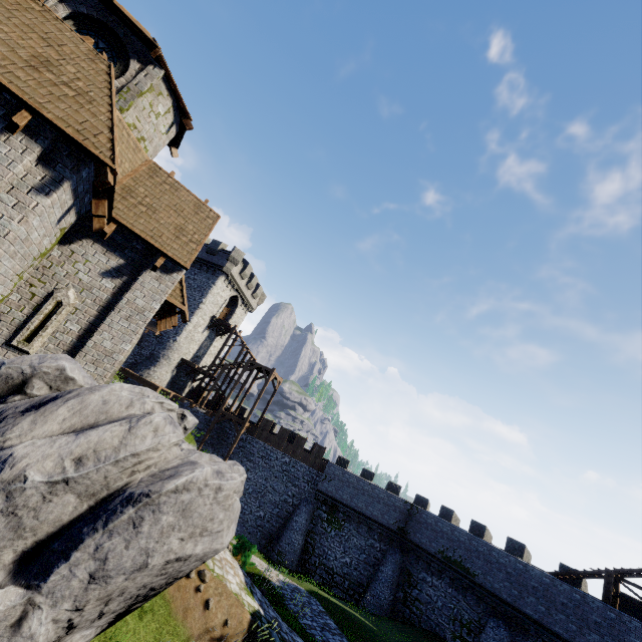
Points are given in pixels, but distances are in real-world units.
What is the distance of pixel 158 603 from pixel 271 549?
22744mm

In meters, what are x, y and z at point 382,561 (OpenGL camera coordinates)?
(5.12, -19.93, -26.62)

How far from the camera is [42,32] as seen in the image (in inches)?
289

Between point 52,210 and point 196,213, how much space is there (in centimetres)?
548

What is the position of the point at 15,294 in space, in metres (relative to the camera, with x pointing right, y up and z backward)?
(-7.97, 0.69, -8.38)

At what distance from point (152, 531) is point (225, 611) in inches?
275

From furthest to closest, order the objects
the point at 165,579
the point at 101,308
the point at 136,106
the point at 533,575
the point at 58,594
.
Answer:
1. the point at 533,575
2. the point at 136,106
3. the point at 101,308
4. the point at 165,579
5. the point at 58,594

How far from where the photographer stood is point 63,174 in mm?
6672

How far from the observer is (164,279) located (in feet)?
33.5

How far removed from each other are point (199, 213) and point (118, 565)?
10900 mm

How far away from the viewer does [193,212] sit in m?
12.0

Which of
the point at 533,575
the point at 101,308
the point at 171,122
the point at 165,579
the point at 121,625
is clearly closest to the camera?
the point at 165,579

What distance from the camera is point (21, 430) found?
482 centimetres

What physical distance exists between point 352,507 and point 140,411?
2767 cm

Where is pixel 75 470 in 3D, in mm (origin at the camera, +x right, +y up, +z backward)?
(-3441, -2104, -4504)

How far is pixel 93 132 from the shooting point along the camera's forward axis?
22.6 feet

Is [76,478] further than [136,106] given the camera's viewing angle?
No

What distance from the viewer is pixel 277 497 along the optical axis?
97.9 ft

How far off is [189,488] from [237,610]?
752cm

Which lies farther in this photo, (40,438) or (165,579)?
(165,579)

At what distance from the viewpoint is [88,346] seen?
9.03 meters

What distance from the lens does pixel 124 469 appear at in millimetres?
5070
